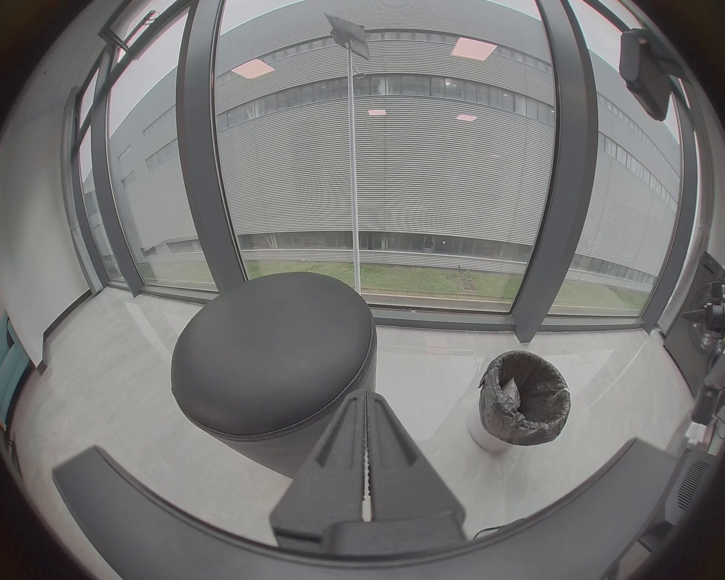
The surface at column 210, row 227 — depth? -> 0.71 meters
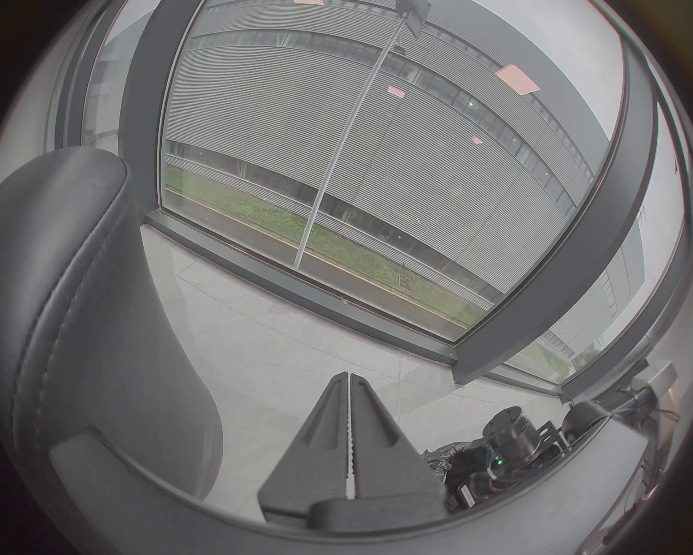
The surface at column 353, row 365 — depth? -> 0.52 meters
